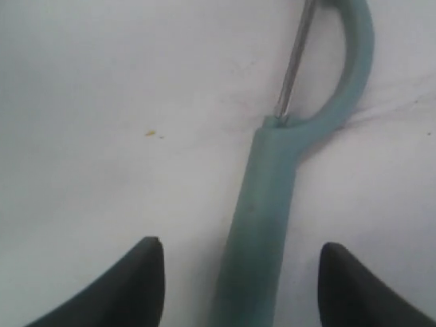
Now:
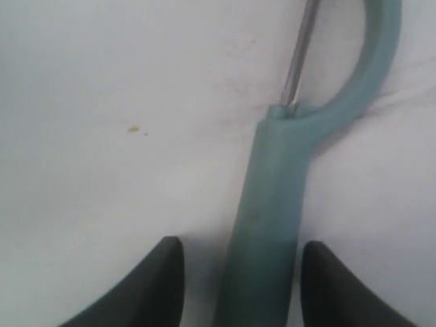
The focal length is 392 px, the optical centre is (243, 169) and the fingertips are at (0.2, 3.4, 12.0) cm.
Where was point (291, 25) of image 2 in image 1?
[285, 50]
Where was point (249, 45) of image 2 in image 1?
[249, 66]
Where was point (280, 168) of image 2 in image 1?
[272, 168]
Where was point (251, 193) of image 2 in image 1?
[247, 189]
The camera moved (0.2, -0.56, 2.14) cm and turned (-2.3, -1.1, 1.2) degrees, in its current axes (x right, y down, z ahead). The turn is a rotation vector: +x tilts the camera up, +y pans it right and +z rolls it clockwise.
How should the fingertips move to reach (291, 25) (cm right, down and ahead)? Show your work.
Match in image 1: (285, 50)
Lens distortion: small
Corrected for the turn = (285, 50) rotated by (2.3, 1.1, -1.2) degrees = (291, 31)
Parallax in y = 31 - 25 = 6 px, too small to triangulate
Estimated depth ≈ 12.2 cm
Right of the camera = (x - centre x) × depth / focal length = (291 - 243) × 12.2 / 392 = 1.5 cm
Down from the camera = (y - centre y) × depth / focal length = (25 - 169) × 12.2 / 392 = -4.5 cm
Offset = (right, down, depth) - fingertips = (1.5, -4.5, 12.2) - (0.2, 3.4, 12.0) = (1.3, -7.9, 0.2) cm
Would closing now pinch that exact spot? no
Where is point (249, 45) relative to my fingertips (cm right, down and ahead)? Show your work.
Match in image 1: (249, 66)
Lens distortion: small
Corrected for the turn = (249, 66) rotated by (2.3, 1.1, -1.2) degrees = (254, 49)
Parallax in x = 254 - 249 = 5 px, too small to triangulate
Estimated depth ≈ 12.1 cm
Right of the camera = (x - centre x) × depth / focal length = (249 - 243) × 12.1 / 392 = 0.2 cm
Down from the camera = (y - centre y) × depth / focal length = (45 - 169) × 12.1 / 392 = -3.8 cm
Offset = (right, down, depth) - fingertips = (0.2, -3.8, 12.1) - (0.2, 3.4, 12.0) = (0.0, -7.2, 0.1) cm
Would closing now pinch that exact spot? no
